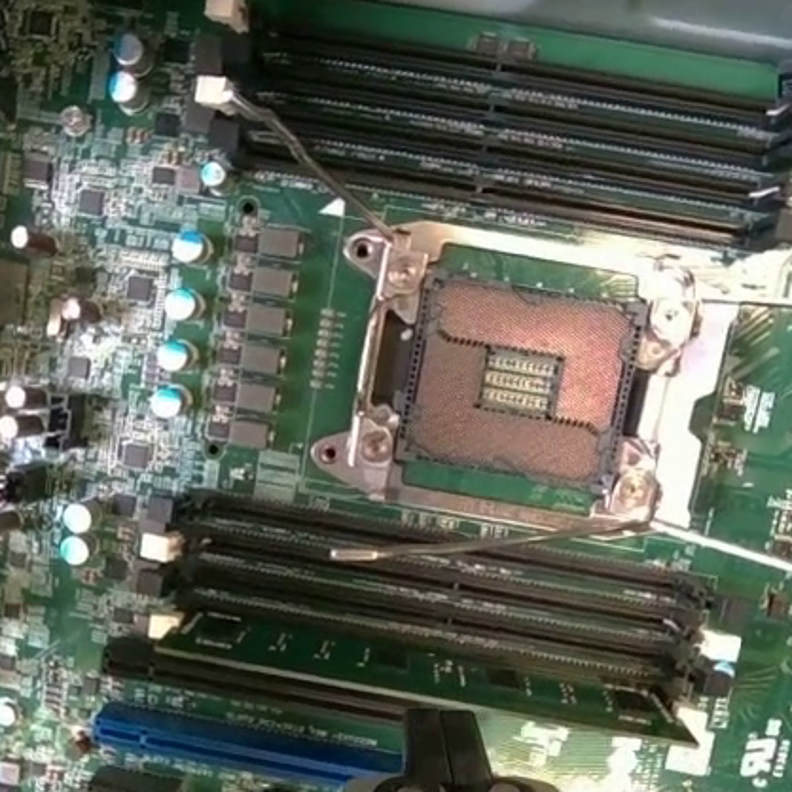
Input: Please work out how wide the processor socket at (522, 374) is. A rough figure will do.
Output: 58 millimeters.
